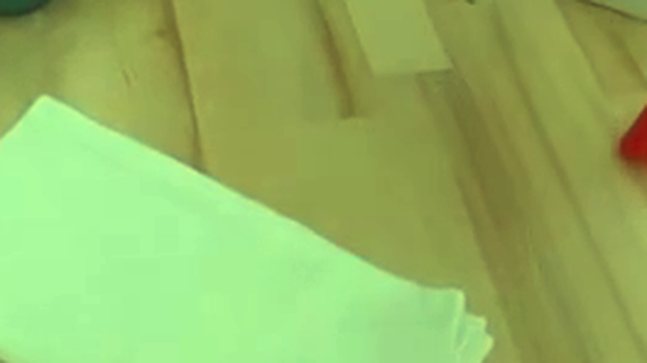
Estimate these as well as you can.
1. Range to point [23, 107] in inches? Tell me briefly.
Approximately 15.1in.
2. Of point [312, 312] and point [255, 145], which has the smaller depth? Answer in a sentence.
I'd say point [312, 312].
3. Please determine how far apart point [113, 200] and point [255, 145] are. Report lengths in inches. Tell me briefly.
Straight line: 2.9in.
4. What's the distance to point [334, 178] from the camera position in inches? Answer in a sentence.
Point [334, 178] sits about 14.8in away.
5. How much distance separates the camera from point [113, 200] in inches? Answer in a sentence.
It's 13.6in away.
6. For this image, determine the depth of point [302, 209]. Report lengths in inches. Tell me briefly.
14.3in, roughly.
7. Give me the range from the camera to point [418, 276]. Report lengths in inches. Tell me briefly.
About 13.7in.
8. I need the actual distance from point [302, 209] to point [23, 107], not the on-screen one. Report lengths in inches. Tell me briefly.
Estimated: 5.9in.
